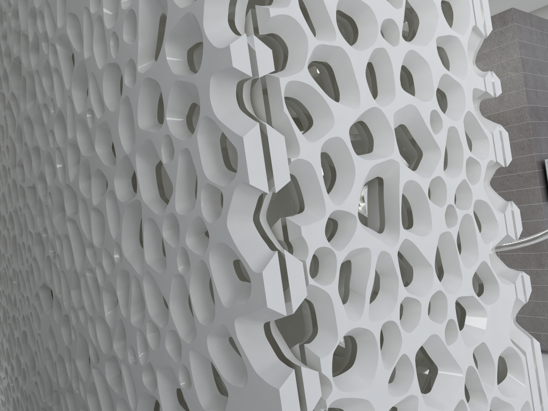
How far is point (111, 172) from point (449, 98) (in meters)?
1.22

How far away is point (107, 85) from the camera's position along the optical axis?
5.42 feet

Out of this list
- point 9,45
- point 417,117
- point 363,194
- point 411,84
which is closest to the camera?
point 417,117

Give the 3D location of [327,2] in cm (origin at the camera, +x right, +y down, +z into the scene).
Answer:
(14, -54, 126)

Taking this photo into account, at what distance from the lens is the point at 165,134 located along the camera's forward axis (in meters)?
1.33

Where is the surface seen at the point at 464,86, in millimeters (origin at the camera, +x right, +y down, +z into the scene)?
(667, -417, 1660)

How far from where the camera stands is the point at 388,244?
52.4 inches

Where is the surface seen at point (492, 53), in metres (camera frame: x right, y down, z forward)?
(1.84, -1.28, 3.99)

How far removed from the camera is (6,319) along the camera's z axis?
3.85 metres

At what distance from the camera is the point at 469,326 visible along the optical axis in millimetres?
1594

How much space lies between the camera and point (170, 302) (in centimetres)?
142

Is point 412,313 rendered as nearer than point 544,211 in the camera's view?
Yes

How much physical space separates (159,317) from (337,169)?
2.46ft

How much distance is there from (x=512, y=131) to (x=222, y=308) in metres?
3.56

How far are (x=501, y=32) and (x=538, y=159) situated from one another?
42.9 inches

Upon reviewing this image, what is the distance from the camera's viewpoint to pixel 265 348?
1.13m

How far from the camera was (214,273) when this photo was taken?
1207mm

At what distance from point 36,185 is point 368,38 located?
6.43ft

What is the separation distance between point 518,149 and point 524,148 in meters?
0.04

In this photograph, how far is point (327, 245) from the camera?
3.84 ft

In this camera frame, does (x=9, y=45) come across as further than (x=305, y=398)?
Yes

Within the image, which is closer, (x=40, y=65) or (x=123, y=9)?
(x=123, y=9)

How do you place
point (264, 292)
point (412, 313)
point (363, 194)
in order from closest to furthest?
point (264, 292) → point (412, 313) → point (363, 194)
